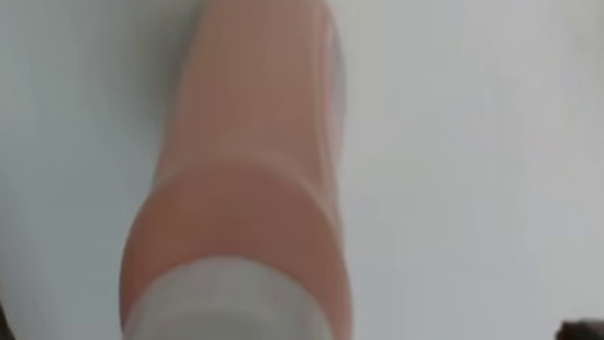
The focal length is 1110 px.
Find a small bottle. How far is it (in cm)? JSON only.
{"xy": [235, 304], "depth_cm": 12.6}
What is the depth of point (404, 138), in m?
0.224
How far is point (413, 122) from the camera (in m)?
0.222
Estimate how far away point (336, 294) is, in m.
0.139
